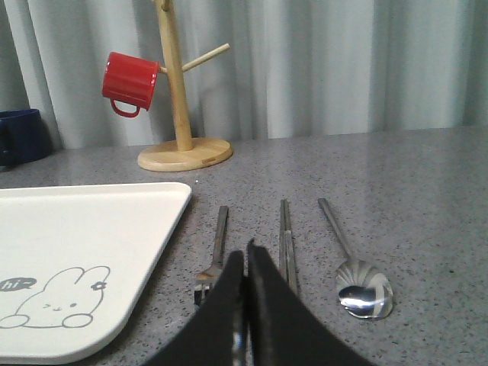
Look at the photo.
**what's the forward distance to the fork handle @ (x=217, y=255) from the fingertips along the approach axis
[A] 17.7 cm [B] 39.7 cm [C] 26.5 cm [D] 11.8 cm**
A

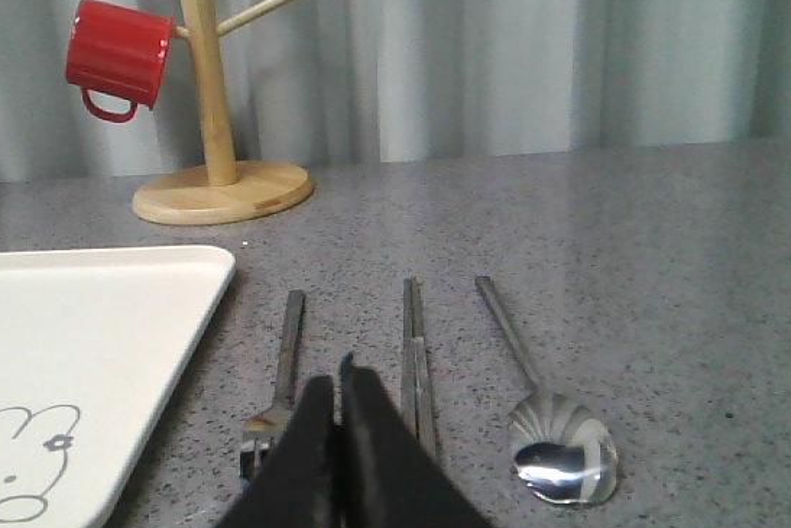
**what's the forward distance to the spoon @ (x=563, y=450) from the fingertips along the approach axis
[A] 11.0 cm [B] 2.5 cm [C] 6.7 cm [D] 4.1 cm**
A

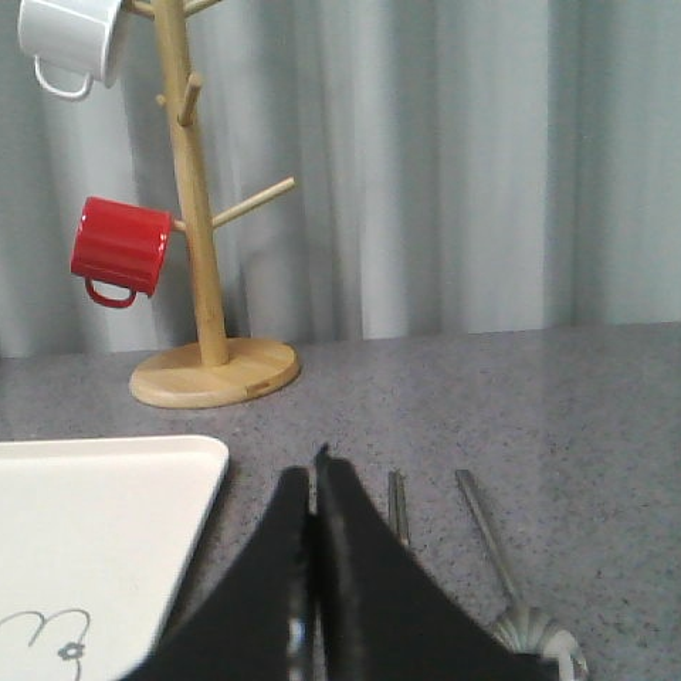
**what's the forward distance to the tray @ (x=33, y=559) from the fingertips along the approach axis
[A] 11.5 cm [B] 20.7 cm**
B

